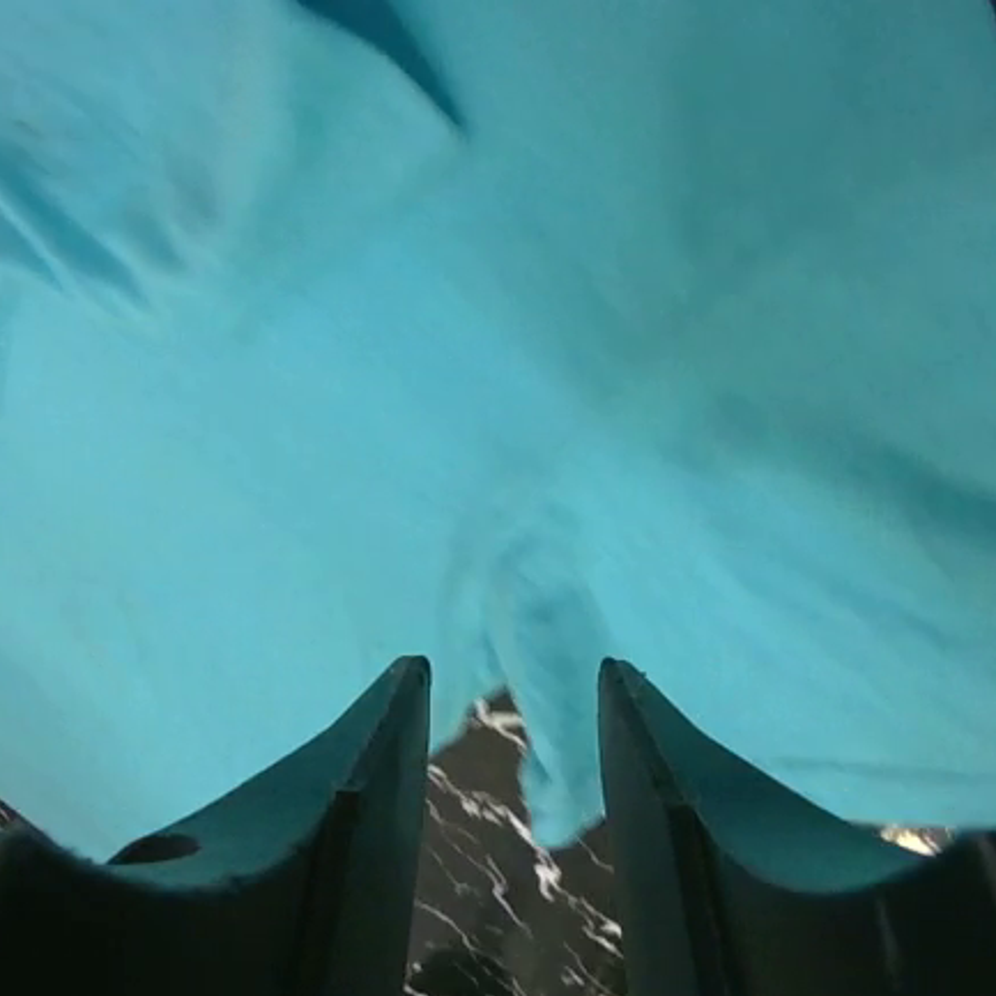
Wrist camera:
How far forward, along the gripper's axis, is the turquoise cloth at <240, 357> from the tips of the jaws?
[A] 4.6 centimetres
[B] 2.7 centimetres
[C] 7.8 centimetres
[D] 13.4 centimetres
[D]

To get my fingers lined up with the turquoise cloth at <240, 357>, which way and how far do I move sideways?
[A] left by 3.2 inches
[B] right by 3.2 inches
[A]

